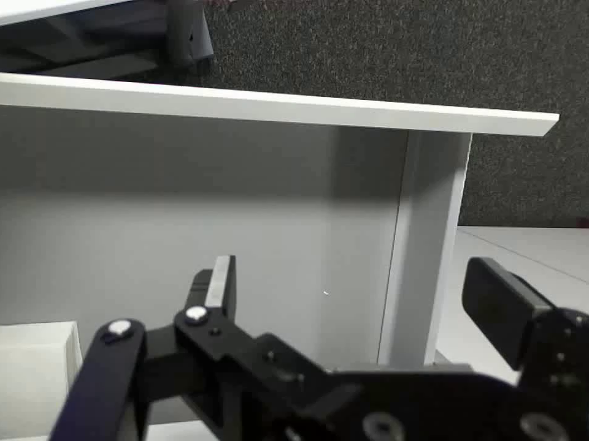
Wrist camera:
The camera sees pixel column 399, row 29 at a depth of 122.9 cm.
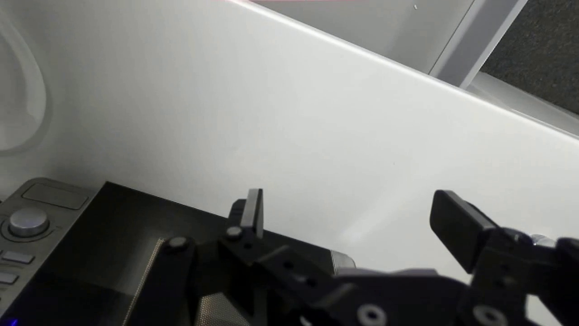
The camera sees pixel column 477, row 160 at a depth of 40.3 cm.
